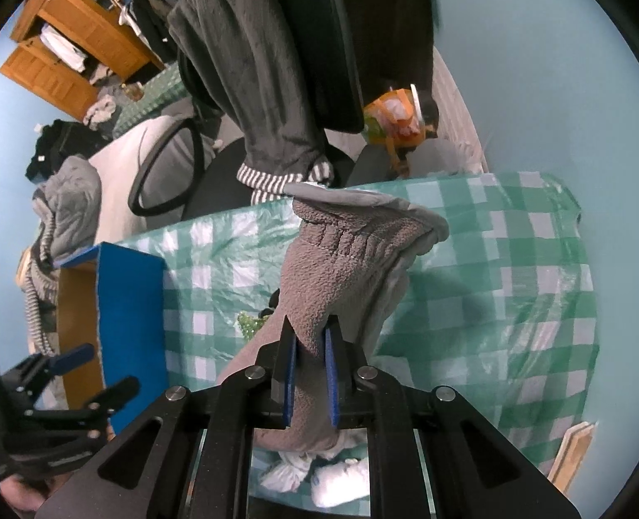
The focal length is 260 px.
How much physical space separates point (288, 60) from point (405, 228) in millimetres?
392

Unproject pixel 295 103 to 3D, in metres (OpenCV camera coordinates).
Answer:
(-0.043, -0.292, 0.413)

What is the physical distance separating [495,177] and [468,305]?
145 mm

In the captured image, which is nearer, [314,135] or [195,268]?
[195,268]

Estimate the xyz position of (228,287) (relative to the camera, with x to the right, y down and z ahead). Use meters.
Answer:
(-0.108, 0.033, 0.293)

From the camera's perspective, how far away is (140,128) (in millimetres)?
925

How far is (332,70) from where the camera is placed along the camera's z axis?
12.05 inches

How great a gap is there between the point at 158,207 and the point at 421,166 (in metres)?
0.713

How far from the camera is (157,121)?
930mm

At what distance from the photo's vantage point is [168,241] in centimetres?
33.9

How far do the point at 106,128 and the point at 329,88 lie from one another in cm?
204.1

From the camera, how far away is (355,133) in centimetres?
43.4

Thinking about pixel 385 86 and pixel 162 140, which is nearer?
pixel 162 140

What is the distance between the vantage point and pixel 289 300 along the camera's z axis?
0.401 feet

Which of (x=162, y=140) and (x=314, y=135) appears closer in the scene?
(x=314, y=135)

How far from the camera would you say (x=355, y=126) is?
0.400 m

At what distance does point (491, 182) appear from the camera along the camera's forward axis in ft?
0.740

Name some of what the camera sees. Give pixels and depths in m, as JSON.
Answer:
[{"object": "box", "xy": [125, 322], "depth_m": 0.248}, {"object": "grey fleece glove", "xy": [344, 273], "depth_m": 0.122}, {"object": "green checked tablecloth", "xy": [506, 281], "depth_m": 0.206}]
